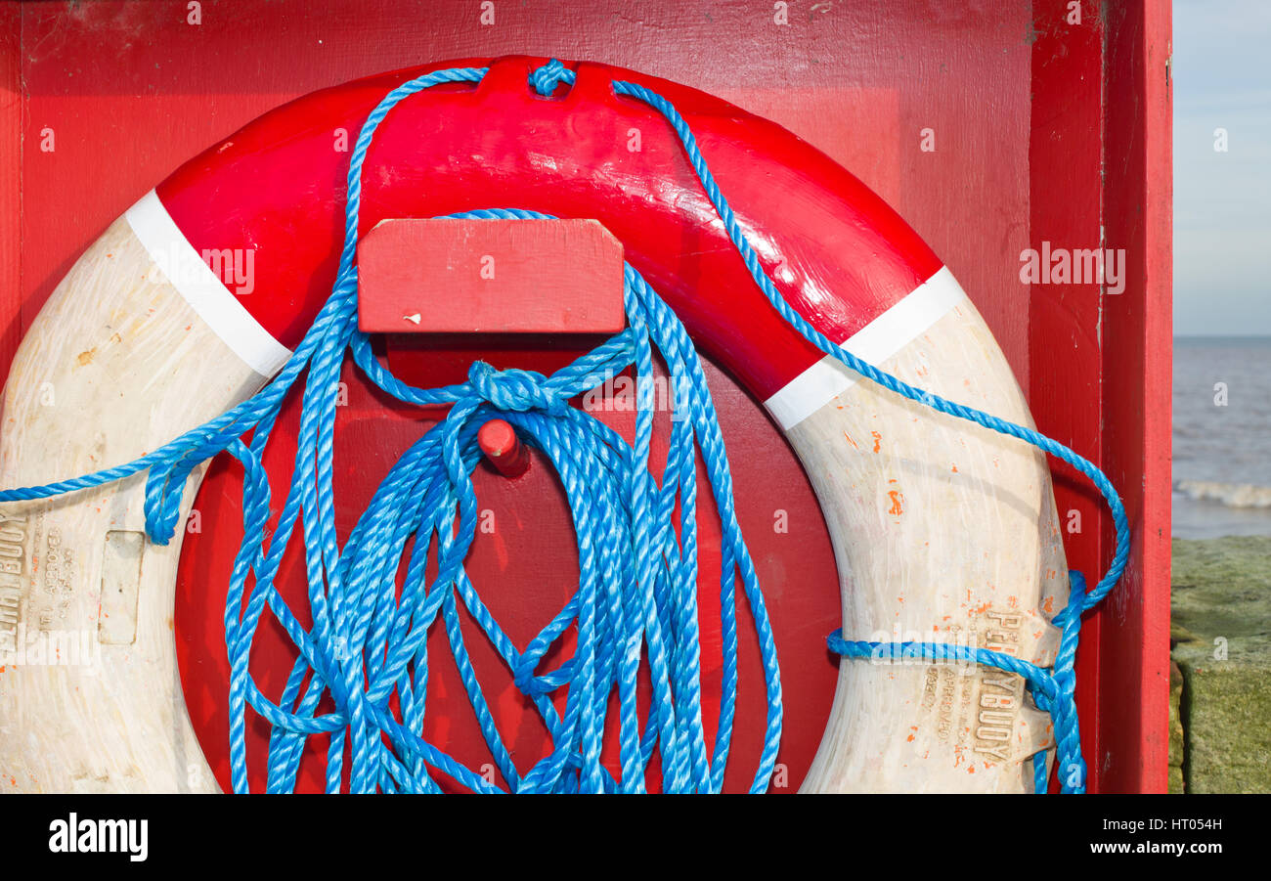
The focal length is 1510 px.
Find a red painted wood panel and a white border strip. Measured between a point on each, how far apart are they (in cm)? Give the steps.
Red painted wood panel: pixel (490, 276), depth ≈ 102.9 cm
White border strip: pixel (865, 347), depth ≈ 109.4 cm
Offset in the image plane ≈ 26.9 cm
Depth offset = 109.4 - 102.9 = 6.5 cm
Distance = √(offset in the image plane² + depth offset²) = √(26.9² + 6.5²) = 27.7 cm
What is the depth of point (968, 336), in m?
1.101
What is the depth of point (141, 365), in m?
1.105
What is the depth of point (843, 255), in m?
1.093
